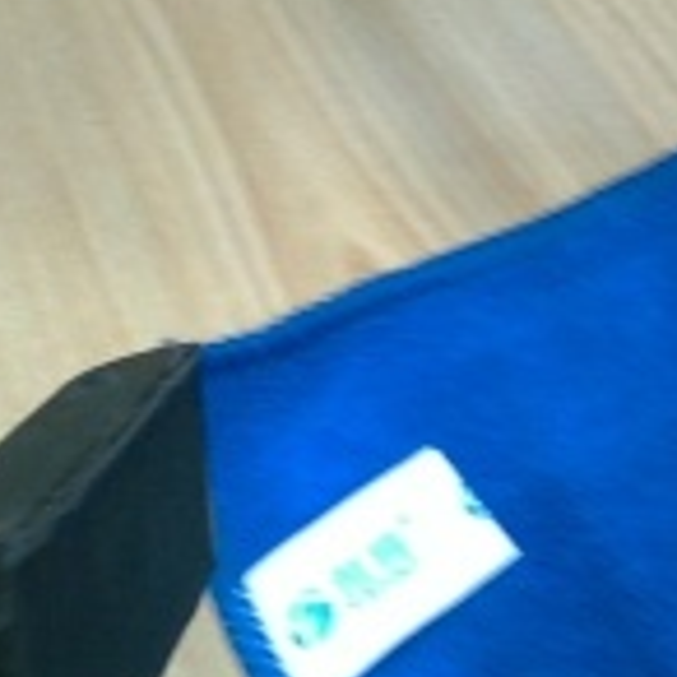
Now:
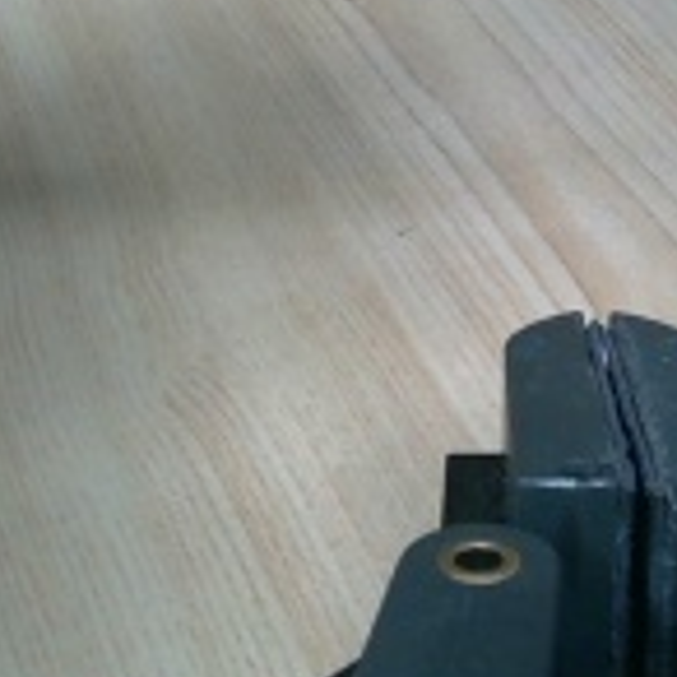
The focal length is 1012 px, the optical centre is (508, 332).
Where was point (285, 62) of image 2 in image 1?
out of view
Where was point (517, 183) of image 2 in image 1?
[212, 81]
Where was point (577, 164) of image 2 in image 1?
[271, 65]
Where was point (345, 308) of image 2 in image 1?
[31, 190]
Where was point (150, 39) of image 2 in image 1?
out of view
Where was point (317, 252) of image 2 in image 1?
[17, 138]
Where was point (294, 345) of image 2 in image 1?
out of view
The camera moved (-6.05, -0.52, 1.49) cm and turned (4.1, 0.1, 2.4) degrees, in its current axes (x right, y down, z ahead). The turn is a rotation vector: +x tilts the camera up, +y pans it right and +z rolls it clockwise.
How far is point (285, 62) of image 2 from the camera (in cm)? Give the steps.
Same point in image 1: out of view, so can't triangulate
Estimated depth ~ 20.2 cm
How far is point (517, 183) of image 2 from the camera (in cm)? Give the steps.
Same point in image 1: (212, 81)
Lens distortion: small
Without the rotation = (212, 81) rotated by (-4.1, -0.1, -2.4) degrees = (206, 169)
Parallax in x = 206 - 517 = -311 px
Pixels from centre = 206 - 508 = -302 px
Depth = (focal length * move right - pixels from centre * move ahead) / parallax = (1012 * (-6.05) - (-302) * 1.49) / (-311) = (-6122.6 - (-449.98)) / (-311) = -5672.62 / (-311) = 18.2 cm
